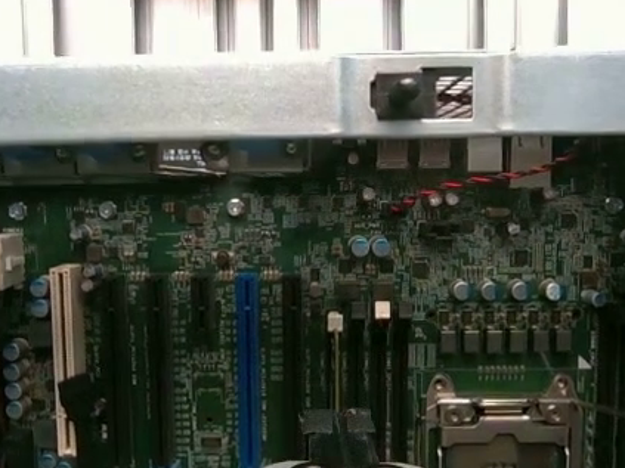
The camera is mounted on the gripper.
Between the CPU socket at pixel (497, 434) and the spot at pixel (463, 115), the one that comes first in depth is the spot at pixel (463, 115).
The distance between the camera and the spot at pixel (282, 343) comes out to 10.6 inches.
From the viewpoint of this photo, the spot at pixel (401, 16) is 10.8 inches away.
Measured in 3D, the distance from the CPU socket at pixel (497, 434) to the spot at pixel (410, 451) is 1.6 inches.
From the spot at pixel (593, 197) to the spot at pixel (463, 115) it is 7.1 inches.
